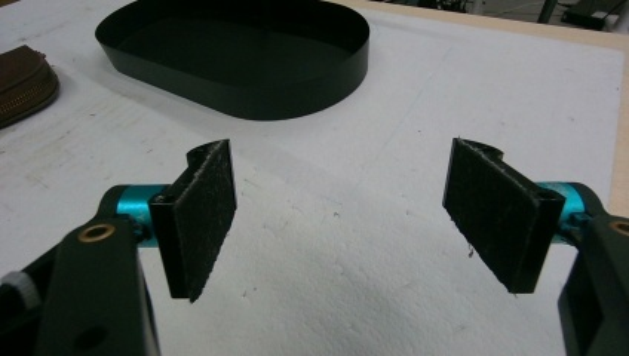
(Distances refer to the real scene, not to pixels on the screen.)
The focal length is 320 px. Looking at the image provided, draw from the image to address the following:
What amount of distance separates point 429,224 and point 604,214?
3.83 inches

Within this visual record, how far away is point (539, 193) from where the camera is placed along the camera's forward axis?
73mm

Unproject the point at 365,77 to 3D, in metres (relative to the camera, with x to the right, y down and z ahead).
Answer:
(0.043, -0.084, 0.272)

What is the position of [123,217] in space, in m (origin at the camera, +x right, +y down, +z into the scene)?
(-0.047, 0.010, 0.080)

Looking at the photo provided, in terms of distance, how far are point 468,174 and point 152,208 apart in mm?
88

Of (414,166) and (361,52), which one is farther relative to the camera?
(361,52)

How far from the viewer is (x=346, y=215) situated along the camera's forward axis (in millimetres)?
181

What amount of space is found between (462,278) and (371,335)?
51 mm

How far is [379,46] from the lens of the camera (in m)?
0.307

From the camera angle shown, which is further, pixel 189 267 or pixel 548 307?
pixel 548 307

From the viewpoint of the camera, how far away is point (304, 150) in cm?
21.9

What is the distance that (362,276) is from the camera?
0.156 meters

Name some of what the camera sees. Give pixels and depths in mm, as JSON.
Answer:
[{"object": "pouch", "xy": [25, 85], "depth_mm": 270}, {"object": "tray", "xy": [238, 60], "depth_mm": 313}]

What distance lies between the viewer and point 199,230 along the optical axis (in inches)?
3.26

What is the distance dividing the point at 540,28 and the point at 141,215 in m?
0.369

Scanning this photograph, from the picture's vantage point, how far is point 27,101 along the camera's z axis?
0.274 metres

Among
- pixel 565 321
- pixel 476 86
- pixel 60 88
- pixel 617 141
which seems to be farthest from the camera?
pixel 60 88

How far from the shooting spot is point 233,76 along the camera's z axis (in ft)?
0.960
